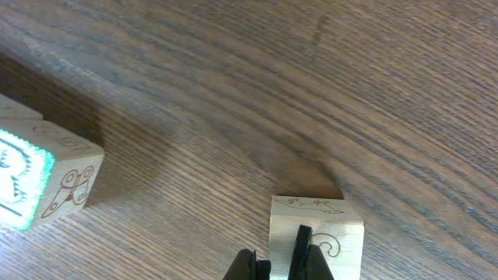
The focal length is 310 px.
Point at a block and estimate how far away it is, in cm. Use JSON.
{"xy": [34, 166], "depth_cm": 10.2}
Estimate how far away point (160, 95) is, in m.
0.127
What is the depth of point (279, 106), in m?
0.124
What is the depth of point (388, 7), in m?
0.117
